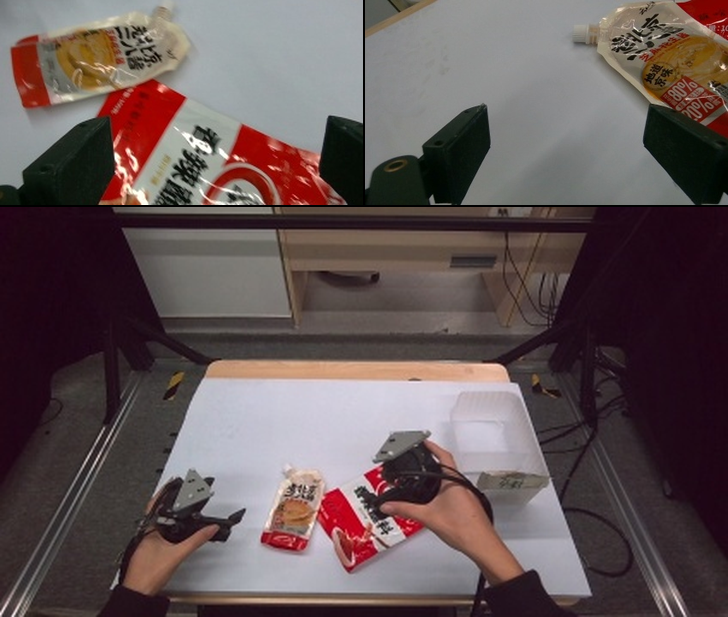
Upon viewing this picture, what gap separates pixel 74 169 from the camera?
0.07m

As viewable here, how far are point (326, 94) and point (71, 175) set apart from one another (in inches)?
10.92

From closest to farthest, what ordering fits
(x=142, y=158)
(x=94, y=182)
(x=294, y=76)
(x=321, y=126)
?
(x=94, y=182)
(x=142, y=158)
(x=321, y=126)
(x=294, y=76)

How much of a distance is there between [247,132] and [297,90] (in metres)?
0.08

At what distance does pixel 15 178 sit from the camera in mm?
212

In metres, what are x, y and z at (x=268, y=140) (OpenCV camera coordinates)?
(0.082, 0.036, 0.240)

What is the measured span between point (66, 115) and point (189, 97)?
0.375 ft

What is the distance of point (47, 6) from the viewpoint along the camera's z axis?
297 mm

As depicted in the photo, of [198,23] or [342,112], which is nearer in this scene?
[342,112]

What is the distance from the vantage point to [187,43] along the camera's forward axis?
27.0cm

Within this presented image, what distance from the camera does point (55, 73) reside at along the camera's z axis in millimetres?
234

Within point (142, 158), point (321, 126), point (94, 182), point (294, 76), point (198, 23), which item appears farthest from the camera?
point (198, 23)

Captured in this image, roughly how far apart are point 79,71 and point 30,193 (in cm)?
18.9

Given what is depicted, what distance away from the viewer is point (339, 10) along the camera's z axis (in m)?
0.34

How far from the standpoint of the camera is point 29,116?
0.24 m

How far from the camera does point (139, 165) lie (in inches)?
8.25

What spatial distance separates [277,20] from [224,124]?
16.2 centimetres

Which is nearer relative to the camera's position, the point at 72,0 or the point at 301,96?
the point at 301,96

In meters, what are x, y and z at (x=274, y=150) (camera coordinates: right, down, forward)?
(0.086, 0.044, 0.236)

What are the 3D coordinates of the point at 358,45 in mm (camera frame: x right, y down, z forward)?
(219, -71, 312)

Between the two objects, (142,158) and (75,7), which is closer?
(142,158)

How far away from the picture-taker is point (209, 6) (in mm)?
318

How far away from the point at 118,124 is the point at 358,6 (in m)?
0.35
